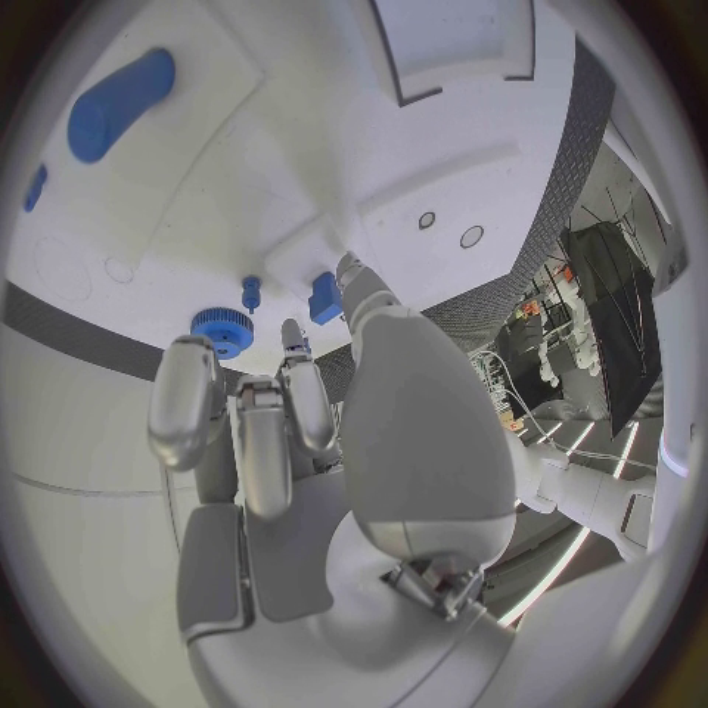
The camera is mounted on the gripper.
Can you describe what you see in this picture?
My robotic hand is reaching over a white work surface that has several blue parts on it, including a toothed wheel, a small block and a thick cylinder.

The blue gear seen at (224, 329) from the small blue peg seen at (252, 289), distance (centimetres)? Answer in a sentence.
distance from the blue gear seen at (224, 329) to the small blue peg seen at (252, 289) is roughly 5.2 centimeters

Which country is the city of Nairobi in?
Kenya

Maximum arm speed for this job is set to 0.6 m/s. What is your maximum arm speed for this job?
My maximum arm speed is 0.6 m/s.

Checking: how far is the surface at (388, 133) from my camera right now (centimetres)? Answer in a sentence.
Measured from the camera, the surface at (388, 133) is 7.6 centimeters away.

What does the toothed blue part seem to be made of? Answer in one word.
Plastic

